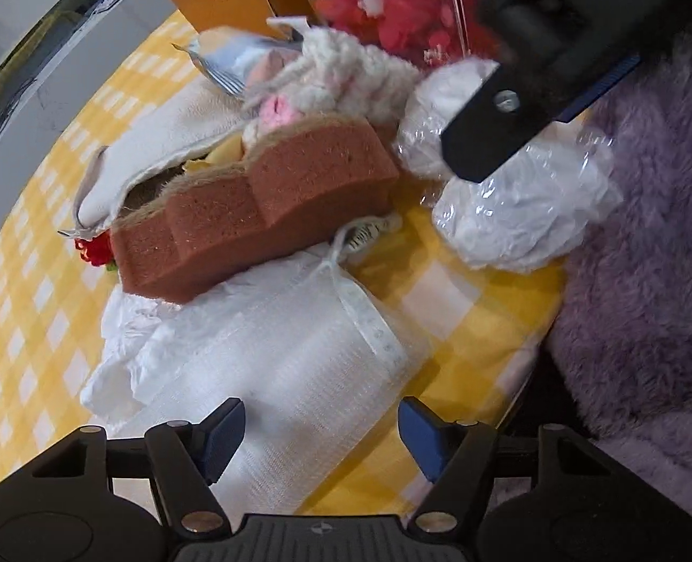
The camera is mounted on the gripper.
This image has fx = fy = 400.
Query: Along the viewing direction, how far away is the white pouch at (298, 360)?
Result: approximately 0.144 metres
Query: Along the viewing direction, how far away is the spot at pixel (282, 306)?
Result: approximately 0.156 metres
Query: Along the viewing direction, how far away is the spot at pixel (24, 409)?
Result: approximately 0.237 metres
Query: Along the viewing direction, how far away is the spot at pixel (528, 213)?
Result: approximately 0.122 metres
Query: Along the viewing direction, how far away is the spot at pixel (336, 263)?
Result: approximately 0.160 metres
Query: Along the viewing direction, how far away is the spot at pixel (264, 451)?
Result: approximately 0.142 metres
